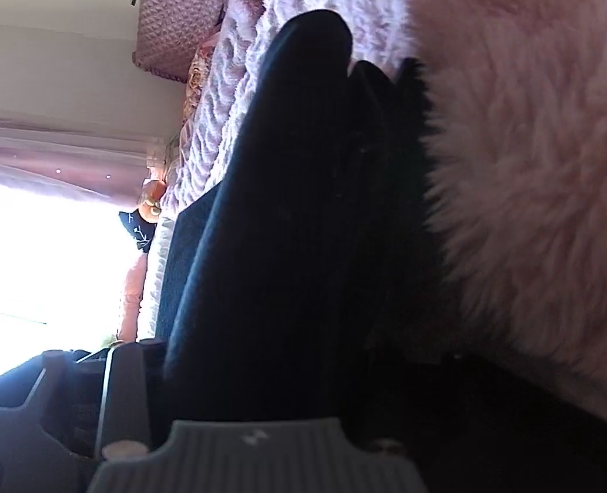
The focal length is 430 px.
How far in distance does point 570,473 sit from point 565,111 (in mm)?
69

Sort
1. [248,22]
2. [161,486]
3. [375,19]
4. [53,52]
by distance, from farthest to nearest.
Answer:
[53,52] > [248,22] > [375,19] > [161,486]

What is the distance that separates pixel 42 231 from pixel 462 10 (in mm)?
2661

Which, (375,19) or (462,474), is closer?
(462,474)

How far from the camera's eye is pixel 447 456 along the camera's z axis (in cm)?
5.9

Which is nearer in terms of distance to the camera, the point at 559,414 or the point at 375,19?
the point at 559,414

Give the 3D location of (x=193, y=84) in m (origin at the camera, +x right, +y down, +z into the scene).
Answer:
(-0.517, -0.772, 1.964)

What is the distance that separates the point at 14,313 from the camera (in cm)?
217.5

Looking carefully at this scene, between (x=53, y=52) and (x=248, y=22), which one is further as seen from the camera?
(x=53, y=52)

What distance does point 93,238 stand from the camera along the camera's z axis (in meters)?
2.367

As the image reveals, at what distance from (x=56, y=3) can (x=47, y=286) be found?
68.29 inches

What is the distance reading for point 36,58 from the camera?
2.108 metres

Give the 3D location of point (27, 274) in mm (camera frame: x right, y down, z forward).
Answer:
(-1652, 195, 2283)

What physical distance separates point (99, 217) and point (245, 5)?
1857mm

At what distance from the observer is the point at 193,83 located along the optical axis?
1.976 m

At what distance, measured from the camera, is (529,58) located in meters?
0.089

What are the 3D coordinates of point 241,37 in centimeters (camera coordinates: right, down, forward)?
(-11.7, -41.2, 79.8)

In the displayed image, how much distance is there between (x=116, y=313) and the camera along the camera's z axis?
7.600 ft

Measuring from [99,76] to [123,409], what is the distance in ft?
8.592

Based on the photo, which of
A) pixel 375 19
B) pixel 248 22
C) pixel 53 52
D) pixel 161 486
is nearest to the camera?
pixel 161 486

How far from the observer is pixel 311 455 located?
0.193 feet

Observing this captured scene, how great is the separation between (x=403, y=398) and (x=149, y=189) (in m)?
2.134

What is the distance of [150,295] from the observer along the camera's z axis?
1.845 m
